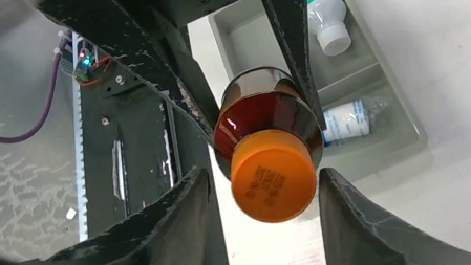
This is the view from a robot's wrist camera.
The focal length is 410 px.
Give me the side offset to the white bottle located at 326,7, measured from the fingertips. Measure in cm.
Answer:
right 5.7 cm
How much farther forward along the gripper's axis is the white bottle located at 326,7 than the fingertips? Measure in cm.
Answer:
25.3 cm
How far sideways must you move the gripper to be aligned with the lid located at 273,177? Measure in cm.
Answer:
right 0.3 cm
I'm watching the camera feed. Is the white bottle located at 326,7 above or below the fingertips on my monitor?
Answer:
above
